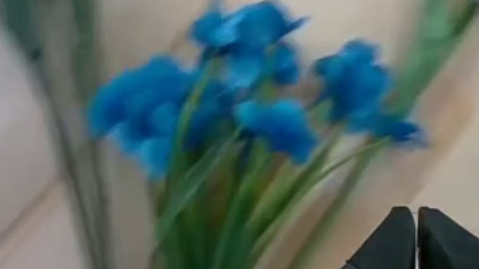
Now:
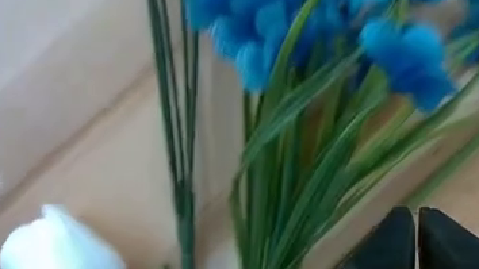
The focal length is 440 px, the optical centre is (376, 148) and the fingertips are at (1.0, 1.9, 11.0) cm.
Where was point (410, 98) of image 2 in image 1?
[287, 154]
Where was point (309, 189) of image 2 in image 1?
[221, 249]
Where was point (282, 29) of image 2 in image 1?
[173, 121]
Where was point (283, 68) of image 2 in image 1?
[180, 150]
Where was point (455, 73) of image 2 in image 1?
[321, 131]
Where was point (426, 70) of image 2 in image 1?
[294, 129]
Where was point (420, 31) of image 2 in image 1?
[284, 102]
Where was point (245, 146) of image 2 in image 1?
[157, 224]
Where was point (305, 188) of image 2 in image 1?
[218, 248]
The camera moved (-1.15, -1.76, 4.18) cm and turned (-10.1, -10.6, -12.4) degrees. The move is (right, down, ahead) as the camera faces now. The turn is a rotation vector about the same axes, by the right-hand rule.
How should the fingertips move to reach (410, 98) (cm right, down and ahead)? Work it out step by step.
In image 1: (287, 154)
Lens distortion: small
Corrected for the turn = (287, 154) rotated by (10.1, 10.6, 12.4) degrees = (378, 66)
Shift in x = 378 - 410 = -32 px
Pixels from centre = 378 - 376 = 2 px
Depth = (focal length * move right - pixels from centre * move ahead) / shift = (440 * (-1.15) - 2 * 4.18) / (-32) = (-506 - 8.36) / (-32) = -514.36 / (-32) = 16.1 cm
Right of the camera = (x - centre x) * depth / focal length = (410 - 376) * 16.1 / 440 = 1.2 cm
Down from the camera = (y - centre y) * depth / focal length = (98 - 148) * 16.1 / 440 = -1.8 cm
Offset = (right, down, depth) - fingertips = (1.2, -1.8, 16.1) - (1.0, 1.9, 11.0) = (0.2, -3.7, 5.1) cm
Between the fingers? no
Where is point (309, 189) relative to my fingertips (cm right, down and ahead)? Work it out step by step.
In image 1: (221, 249)
Lens distortion: small
Corrected for the turn = (221, 249) rotated by (10.1, 10.6, 12.4) degrees = (301, 143)
Shift in y = 143 - 189 = -46 px
Pixels from centre = 143 - 148 = -5 px
Depth = (focal length * move down - pixels from centre * move ahead) / shift = (440 * (-1.76) - (-5) * 4.18) / (-46) = (-774.4 - (-20.9)) / (-46) = -753.5 / (-46) = 16.4 cm
Right of the camera = (x - centre x) * depth / focal length = (309 - 376) * 16.4 / 440 = -2.5 cm
Down from the camera = (y - centre y) * depth / focal length = (189 - 148) * 16.4 / 440 = 1.5 cm
Offset = (right, down, depth) - fingertips = (-2.5, 1.5, 16.4) - (1.0, 1.9, 11.0) = (-3.5, -0.4, 5.4) cm
Between the fingers? no
